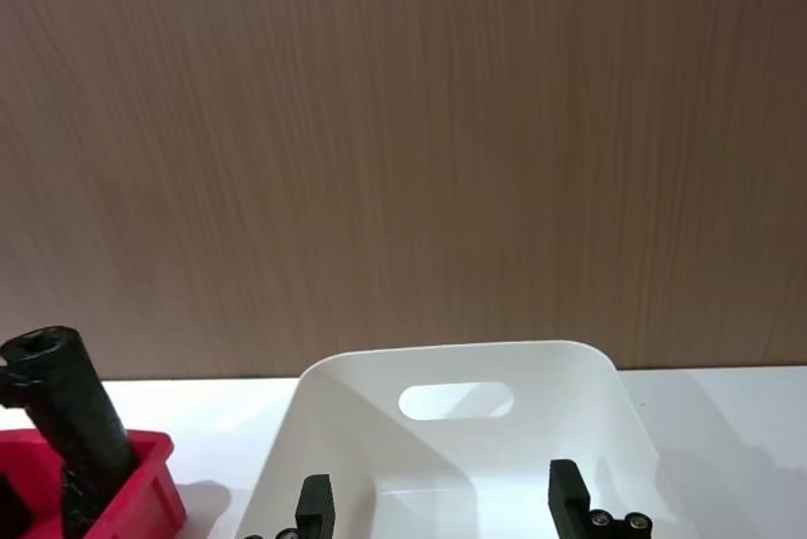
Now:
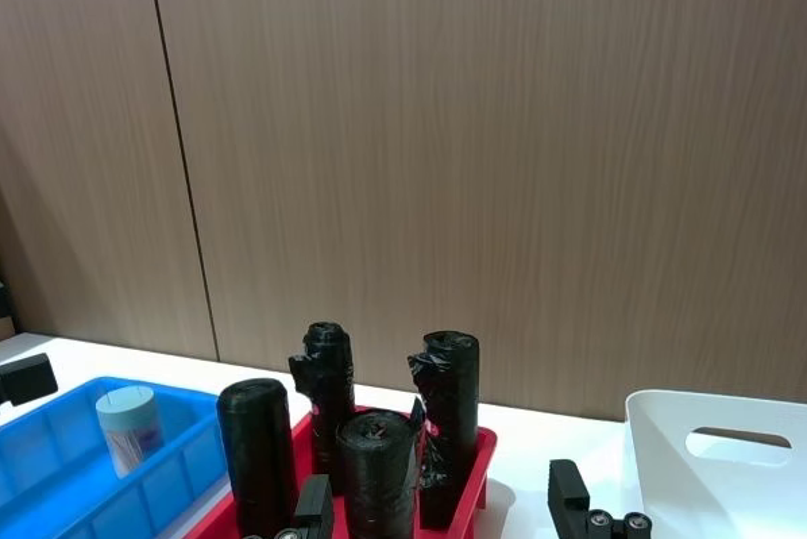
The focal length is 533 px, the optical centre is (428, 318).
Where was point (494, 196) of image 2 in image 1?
[158, 125]
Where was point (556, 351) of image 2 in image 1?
[293, 307]
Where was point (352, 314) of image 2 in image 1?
[46, 298]
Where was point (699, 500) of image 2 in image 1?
[430, 465]
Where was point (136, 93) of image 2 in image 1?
out of view
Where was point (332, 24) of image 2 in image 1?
out of view
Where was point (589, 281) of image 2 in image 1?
[303, 218]
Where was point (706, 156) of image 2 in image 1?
[392, 39]
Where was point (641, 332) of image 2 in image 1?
[379, 270]
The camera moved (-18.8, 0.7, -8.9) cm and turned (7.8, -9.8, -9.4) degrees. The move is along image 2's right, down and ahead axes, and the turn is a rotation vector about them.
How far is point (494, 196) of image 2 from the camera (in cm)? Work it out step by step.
Same point in image 1: (158, 125)
Lens distortion: small
Without the rotation = (158, 125) rotated by (-7.8, 9.8, 9.4) degrees = (298, 183)
Disparity in x = 298 - 494 = -196 px
Pixels from centre = 298 - 428 = -130 px
Depth = (focal length * move right - pixels from centre * move ahead) / disparity = (533 * (-18.8) - (-130) * (-8.9)) / (-196) = (-10020.4 - 1157) / (-196) = -11177.4 / (-196) = 57.0 cm
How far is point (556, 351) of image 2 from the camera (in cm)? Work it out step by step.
Same point in image 1: (293, 307)
Lens distortion: small
Without the rotation = (293, 307) rotated by (-7.8, 9.8, 9.4) degrees = (384, 365)
Disparity in x = 384 - 556 = -172 px
Pixels from centre = 384 - 428 = -44 px
Depth = (focal length * move right - pixels from centre * move ahead) / disparity = (533 * (-18.8) - (-44) * (-8.9)) / (-172) = (-10020.4 - 391.6) / (-172) = -10412 / (-172) = 60.5 cm
